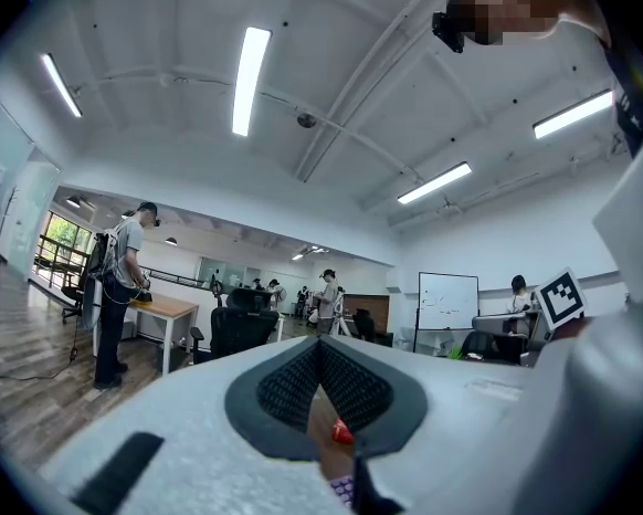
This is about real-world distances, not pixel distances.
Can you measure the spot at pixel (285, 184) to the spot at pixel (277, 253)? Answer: 2.93 meters
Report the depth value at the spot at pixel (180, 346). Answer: 1.81 meters
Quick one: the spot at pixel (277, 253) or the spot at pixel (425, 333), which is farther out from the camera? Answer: The spot at pixel (277, 253)
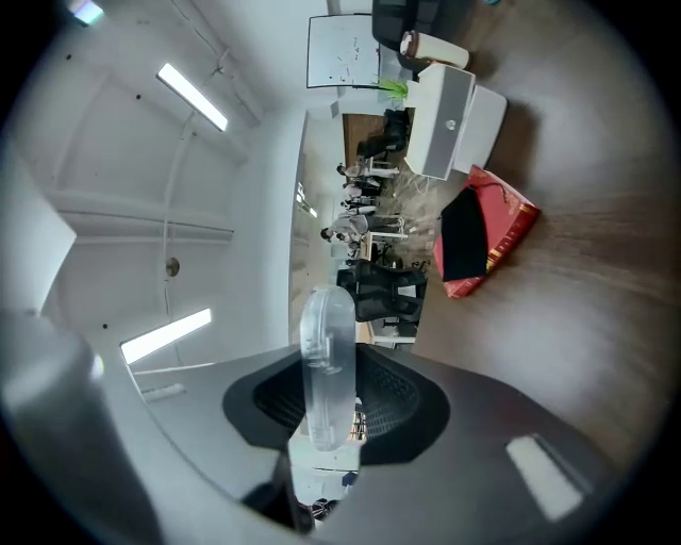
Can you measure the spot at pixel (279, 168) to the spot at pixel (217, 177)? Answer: 1.15 meters
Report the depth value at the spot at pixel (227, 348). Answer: 3.08 meters
